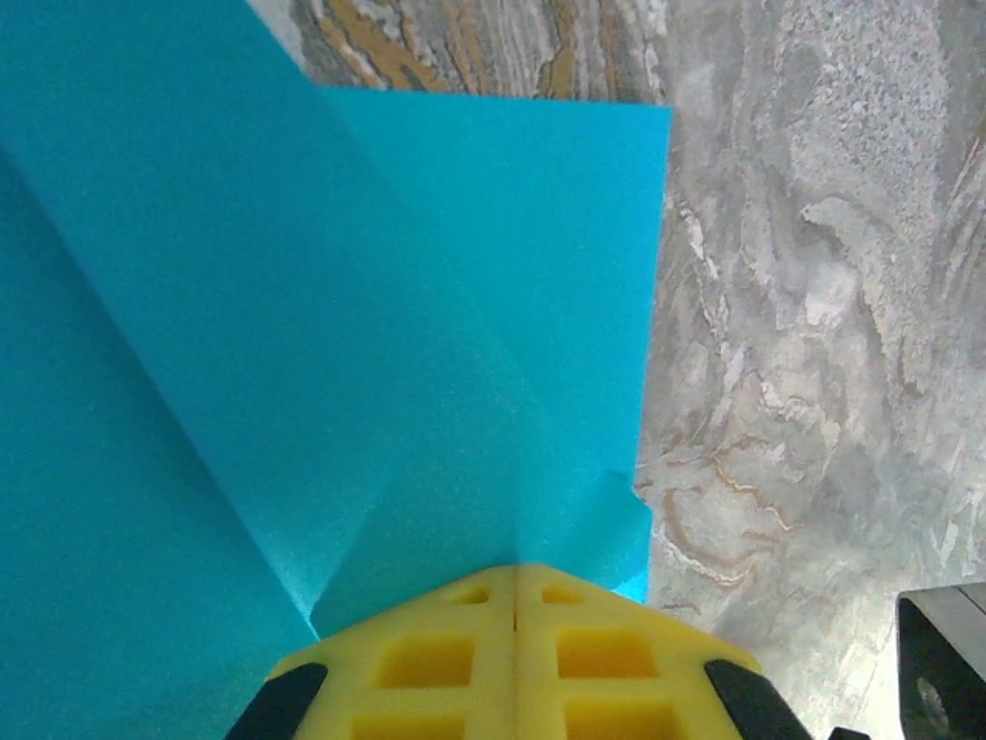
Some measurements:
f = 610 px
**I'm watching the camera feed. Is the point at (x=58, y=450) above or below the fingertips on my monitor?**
Above

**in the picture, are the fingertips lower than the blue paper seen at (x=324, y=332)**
Yes

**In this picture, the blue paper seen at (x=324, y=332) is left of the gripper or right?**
Left

